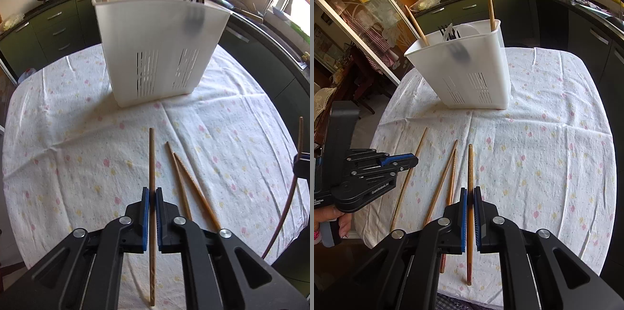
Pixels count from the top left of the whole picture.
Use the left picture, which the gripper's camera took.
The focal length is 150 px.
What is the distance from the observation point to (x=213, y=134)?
0.689 ft

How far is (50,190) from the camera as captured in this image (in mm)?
161

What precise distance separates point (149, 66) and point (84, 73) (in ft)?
0.55

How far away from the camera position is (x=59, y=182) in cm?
16.7

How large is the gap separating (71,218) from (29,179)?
96 millimetres

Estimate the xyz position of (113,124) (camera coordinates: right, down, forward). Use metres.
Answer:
(-0.059, -0.043, 0.199)

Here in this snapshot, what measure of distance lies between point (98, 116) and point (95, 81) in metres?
0.08

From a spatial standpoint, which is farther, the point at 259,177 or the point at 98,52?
the point at 98,52

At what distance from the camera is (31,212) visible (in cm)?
14.6

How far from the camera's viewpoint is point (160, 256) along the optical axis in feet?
0.49

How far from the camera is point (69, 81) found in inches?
8.81

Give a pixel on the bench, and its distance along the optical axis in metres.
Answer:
(57, 143), 0.183 metres

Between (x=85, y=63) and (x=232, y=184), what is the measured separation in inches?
14.04

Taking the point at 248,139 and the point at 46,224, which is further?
the point at 248,139

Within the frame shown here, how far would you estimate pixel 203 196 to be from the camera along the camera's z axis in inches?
7.07

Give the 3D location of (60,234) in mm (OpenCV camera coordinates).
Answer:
(-124, 105, 144)

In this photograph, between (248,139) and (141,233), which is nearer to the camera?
(141,233)

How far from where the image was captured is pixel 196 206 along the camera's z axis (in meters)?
0.17
